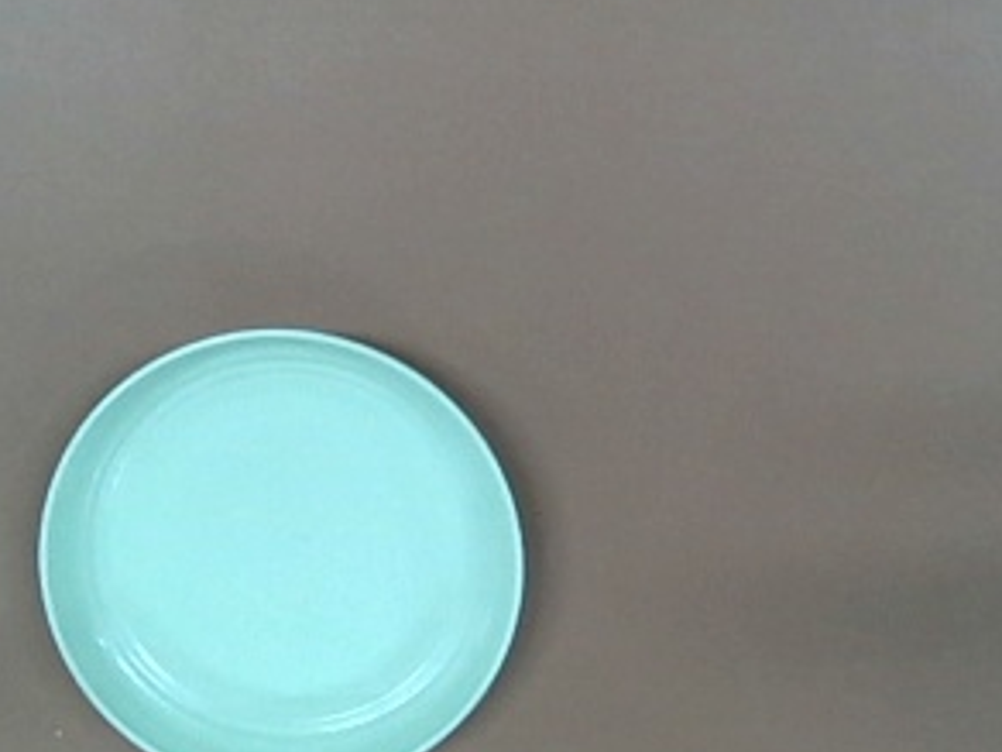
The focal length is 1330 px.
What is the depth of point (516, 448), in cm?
56.2
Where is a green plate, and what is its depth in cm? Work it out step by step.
Pixel: (283, 564)
Edge pixels: (39, 563), (523, 563)
Apparent size = 523 - 39 = 484 px
Actual size ≈ 20.0 cm
Depth = focal length * actual size / apparent size = 1330 * 20.0 / 484 = 55.0 cm
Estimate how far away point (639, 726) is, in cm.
58.0
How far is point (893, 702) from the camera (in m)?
0.577
